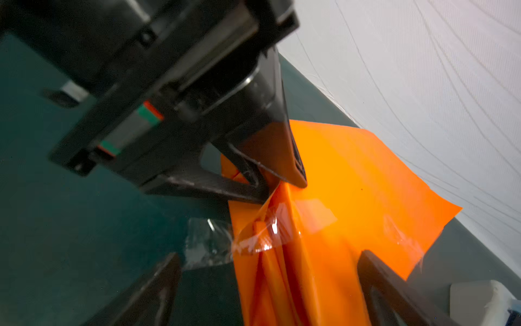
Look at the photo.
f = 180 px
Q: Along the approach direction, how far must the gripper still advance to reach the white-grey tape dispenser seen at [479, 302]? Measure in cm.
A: 6.4 centimetres
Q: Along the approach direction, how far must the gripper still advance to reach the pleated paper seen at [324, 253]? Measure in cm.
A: 0.5 centimetres
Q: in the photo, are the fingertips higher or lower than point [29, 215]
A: lower
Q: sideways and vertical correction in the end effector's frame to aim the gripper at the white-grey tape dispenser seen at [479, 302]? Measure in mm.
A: right 258 millimetres and down 154 millimetres
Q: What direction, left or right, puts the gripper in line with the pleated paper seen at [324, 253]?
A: right
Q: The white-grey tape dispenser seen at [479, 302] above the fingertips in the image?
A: no
